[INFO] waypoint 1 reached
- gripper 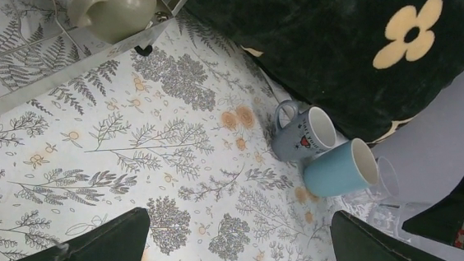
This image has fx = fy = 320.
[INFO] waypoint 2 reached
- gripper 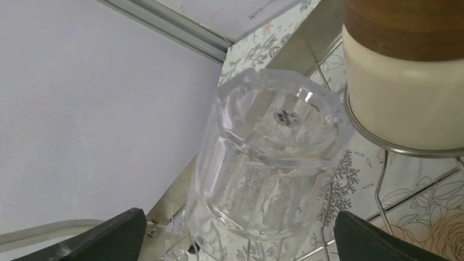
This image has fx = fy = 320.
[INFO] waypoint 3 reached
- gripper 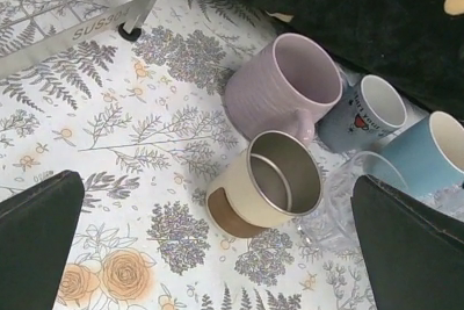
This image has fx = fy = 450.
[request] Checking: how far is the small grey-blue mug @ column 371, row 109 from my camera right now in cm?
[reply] 48.0 cm
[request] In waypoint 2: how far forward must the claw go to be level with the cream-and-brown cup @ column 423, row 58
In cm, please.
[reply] 1.1 cm
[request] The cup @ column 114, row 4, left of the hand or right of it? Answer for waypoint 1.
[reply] left
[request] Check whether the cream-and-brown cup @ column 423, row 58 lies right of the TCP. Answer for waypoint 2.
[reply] yes
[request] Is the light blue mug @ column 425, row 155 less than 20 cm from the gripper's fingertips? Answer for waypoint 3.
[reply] no
